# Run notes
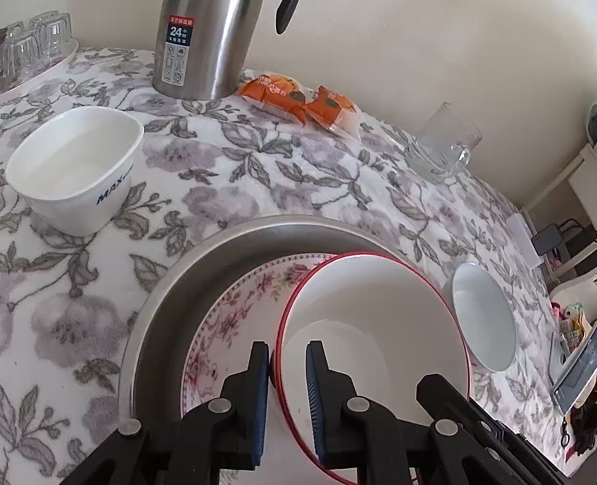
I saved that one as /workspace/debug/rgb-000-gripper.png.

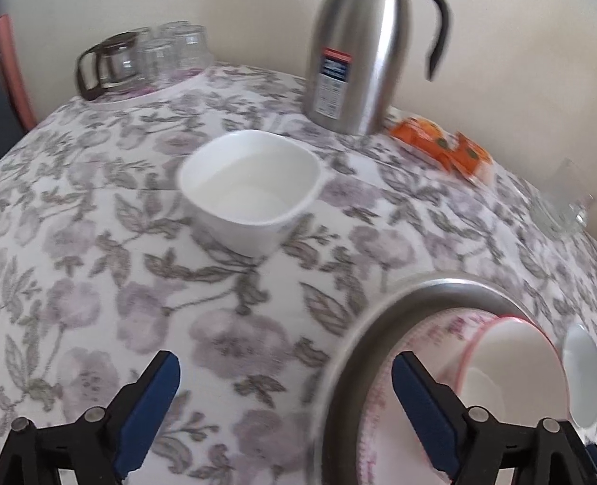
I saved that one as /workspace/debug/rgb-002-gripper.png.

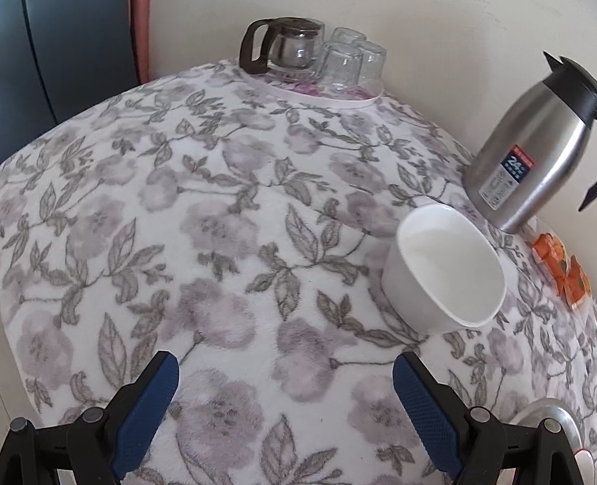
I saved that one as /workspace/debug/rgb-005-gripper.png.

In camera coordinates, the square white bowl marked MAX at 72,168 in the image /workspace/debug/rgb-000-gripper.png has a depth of 21 centimetres.
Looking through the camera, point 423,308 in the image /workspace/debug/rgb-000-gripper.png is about 16 centimetres away.
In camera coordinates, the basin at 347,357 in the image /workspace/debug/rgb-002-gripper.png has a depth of 15 centimetres.
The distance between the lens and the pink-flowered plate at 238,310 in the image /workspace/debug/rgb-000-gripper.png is 16 centimetres.
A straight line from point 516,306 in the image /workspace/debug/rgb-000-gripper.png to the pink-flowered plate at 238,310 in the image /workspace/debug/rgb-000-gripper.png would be 43 centimetres long.
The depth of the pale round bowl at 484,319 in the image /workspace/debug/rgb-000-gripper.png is 26 centimetres.
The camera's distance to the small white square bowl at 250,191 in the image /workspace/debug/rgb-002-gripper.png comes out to 29 centimetres.
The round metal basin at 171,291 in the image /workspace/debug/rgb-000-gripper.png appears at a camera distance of 14 centimetres.
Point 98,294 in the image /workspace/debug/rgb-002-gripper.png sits 21 centimetres from the camera.
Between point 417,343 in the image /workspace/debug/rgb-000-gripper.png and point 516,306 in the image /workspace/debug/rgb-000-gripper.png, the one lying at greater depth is point 516,306 in the image /workspace/debug/rgb-000-gripper.png.
